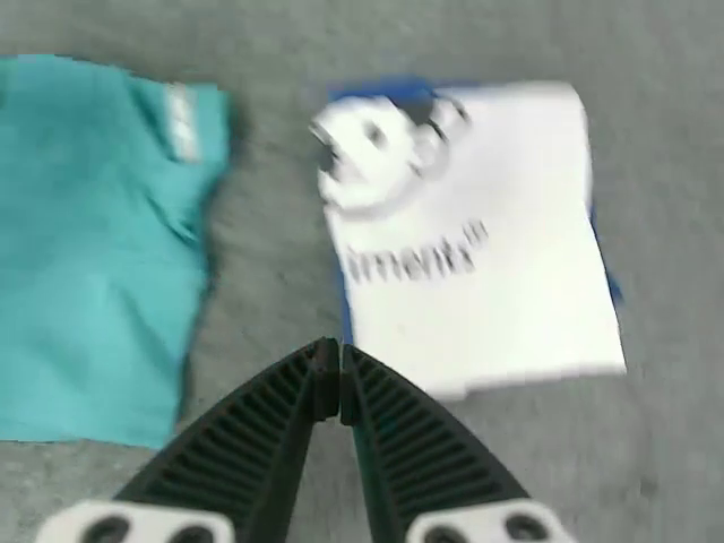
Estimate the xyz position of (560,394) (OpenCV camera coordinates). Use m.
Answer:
(0.118, 0.077, 0.323)

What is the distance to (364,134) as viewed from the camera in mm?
270

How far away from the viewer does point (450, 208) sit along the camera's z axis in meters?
0.29

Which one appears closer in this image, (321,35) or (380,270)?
(380,270)

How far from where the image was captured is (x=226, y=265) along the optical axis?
0.959ft

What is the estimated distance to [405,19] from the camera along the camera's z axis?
315 millimetres

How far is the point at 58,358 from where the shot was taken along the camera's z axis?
0.898ft

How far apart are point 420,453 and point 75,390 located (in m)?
0.25

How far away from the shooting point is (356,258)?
26.8cm

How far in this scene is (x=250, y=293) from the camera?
294 mm

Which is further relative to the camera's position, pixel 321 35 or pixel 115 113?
pixel 321 35

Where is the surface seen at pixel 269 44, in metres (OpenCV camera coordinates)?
(-0.061, -0.134, 0.301)

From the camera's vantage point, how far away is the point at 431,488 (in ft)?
0.28

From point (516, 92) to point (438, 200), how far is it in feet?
0.26

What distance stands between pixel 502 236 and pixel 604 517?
0.19 m

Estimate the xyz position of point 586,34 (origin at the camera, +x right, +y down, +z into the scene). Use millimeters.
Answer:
(139, -156, 335)

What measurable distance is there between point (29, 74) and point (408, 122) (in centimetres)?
20.4

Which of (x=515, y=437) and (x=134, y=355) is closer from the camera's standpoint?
(x=134, y=355)

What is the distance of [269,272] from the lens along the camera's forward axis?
0.30 metres

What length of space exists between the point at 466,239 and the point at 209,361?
161 mm

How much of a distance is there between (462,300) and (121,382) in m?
0.19
